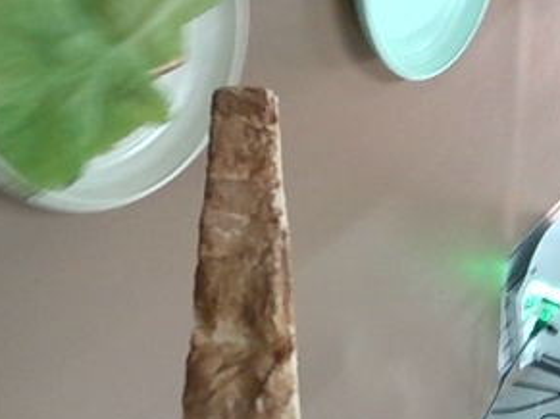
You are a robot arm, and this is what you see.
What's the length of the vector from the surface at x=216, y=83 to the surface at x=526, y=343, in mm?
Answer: 722
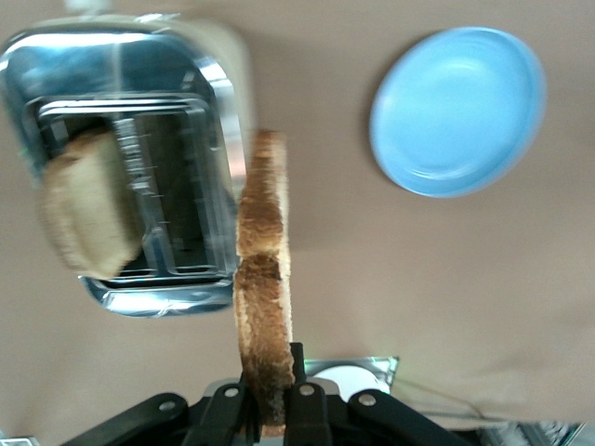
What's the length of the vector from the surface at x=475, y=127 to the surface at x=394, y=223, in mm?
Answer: 163
